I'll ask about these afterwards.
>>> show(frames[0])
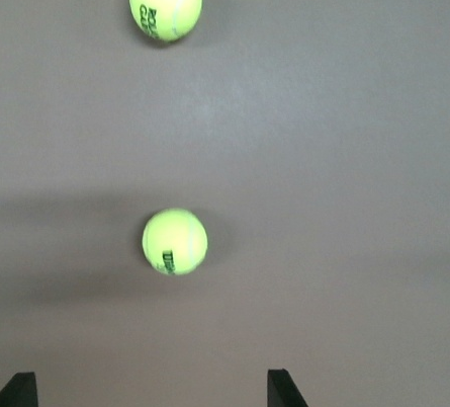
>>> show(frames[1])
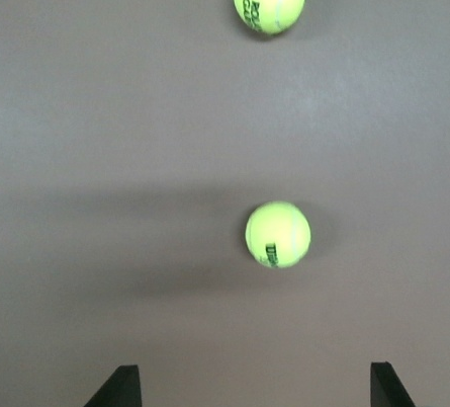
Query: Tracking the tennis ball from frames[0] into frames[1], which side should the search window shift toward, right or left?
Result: Right.
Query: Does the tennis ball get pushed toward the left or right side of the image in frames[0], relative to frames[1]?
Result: Left.
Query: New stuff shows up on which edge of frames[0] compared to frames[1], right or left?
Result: Right.
